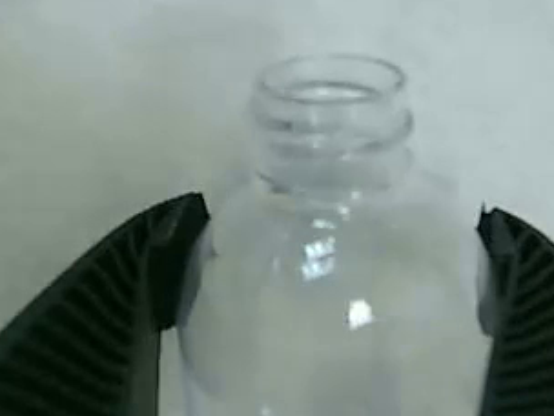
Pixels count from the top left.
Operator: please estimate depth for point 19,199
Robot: In this image, the depth of point 19,199 is roughly 138 mm.
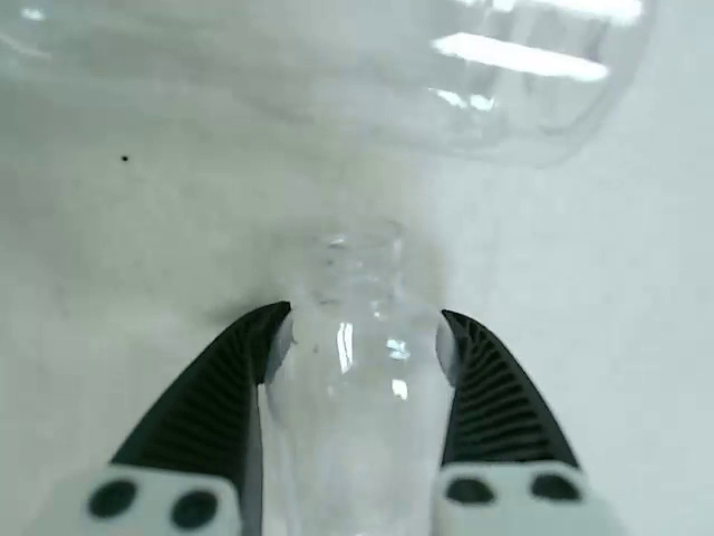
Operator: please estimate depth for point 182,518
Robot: In this image, the depth of point 182,518 is roughly 72 mm.
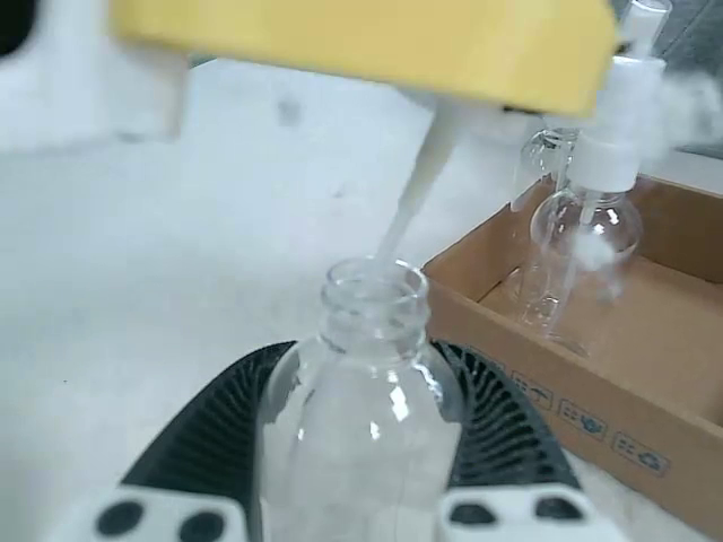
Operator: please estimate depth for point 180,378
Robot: In this image, the depth of point 180,378 is roughly 271 mm.
